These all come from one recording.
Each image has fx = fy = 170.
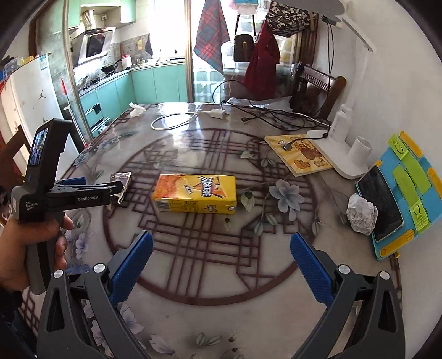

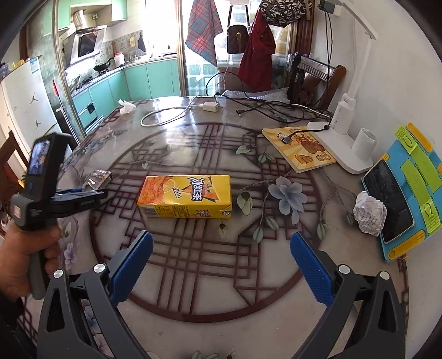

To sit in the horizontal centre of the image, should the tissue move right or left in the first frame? left
